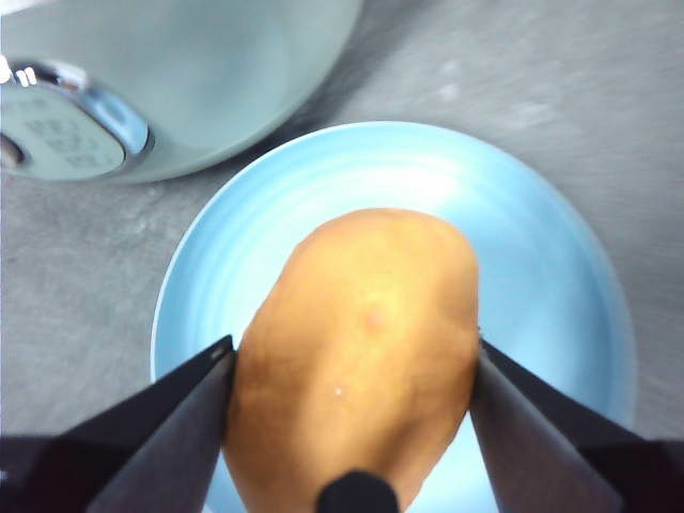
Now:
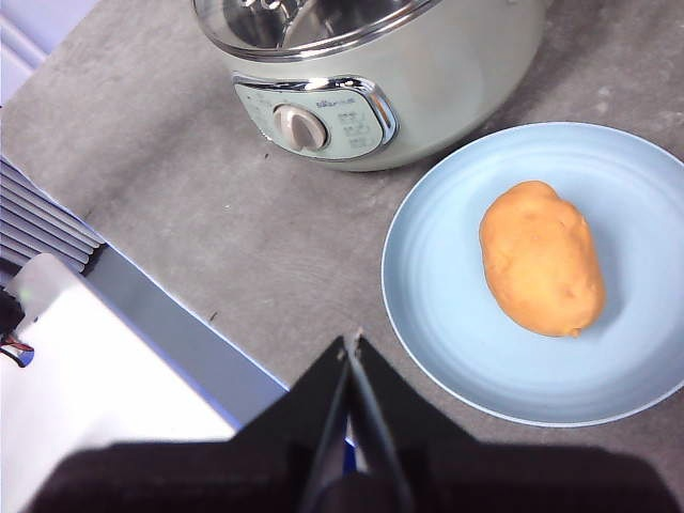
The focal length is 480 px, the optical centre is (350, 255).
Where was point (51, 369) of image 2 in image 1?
out of view
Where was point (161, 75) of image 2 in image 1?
out of view
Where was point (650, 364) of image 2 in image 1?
hidden
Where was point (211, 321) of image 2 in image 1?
out of view
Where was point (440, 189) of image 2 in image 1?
[239, 216]
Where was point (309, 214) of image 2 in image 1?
[40, 245]
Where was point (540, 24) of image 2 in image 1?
out of view
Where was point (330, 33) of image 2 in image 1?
out of view
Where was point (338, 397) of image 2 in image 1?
on the gripper
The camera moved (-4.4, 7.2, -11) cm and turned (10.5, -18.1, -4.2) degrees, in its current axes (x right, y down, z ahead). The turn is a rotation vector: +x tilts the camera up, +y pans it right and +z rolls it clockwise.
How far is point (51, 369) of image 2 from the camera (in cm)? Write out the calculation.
Match in image 1: out of view, so can't triangulate
Depth: about 43.3 cm
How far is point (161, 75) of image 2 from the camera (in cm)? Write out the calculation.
Match in image 1: out of view, so can't triangulate
Depth: about 57.8 cm
